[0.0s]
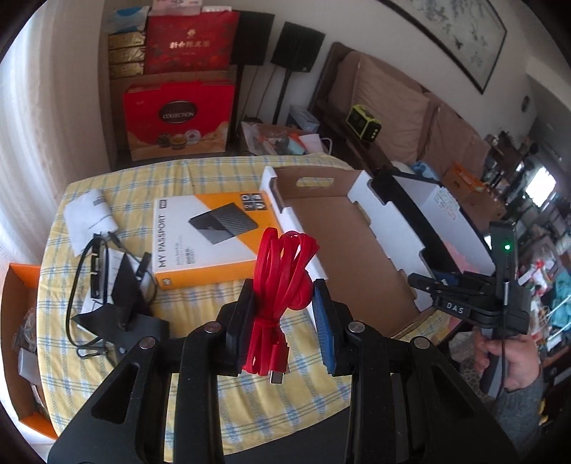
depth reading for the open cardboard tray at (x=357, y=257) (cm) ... 30.7
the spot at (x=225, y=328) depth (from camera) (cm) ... 7.8
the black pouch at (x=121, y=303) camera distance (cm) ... 17.6
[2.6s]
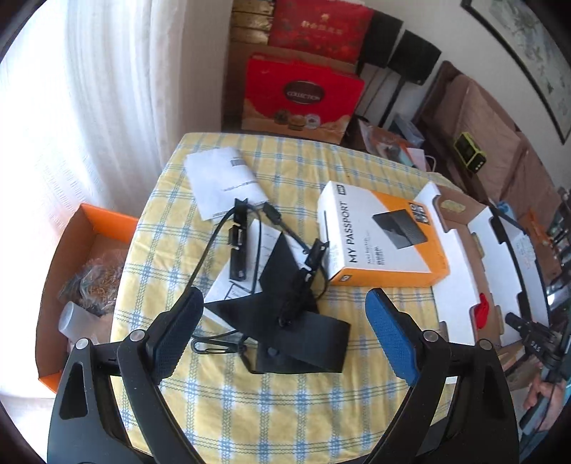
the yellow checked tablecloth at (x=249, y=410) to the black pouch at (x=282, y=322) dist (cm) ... 8.2
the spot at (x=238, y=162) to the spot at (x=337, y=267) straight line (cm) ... 17.5
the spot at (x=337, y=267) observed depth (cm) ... 18.1
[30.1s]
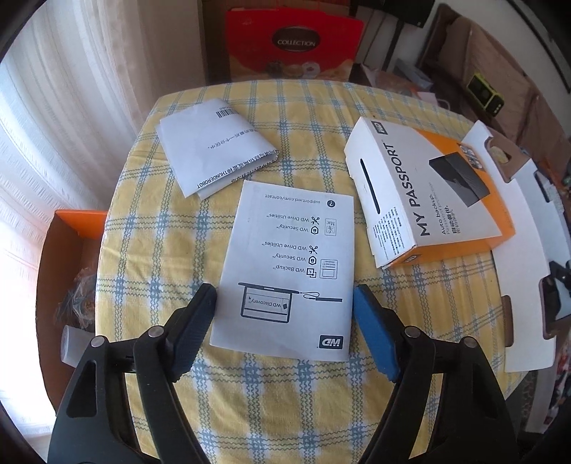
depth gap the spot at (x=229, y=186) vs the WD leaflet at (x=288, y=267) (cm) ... 2.5
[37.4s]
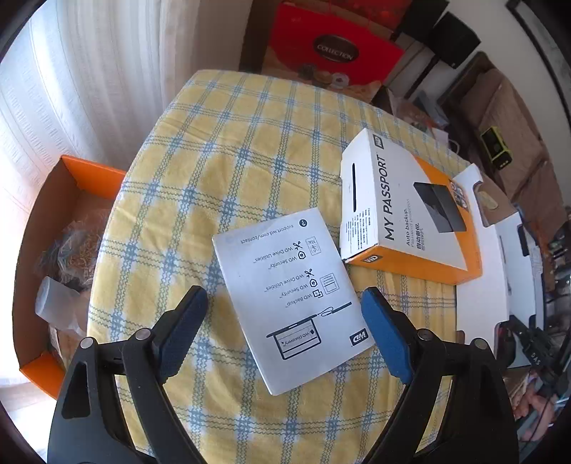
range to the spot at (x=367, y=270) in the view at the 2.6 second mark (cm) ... 17.7
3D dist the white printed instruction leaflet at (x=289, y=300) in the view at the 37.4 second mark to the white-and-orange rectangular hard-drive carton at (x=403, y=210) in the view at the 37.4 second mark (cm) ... 9.4
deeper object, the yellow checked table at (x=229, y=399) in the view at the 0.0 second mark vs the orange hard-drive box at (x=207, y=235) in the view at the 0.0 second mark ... orange hard-drive box
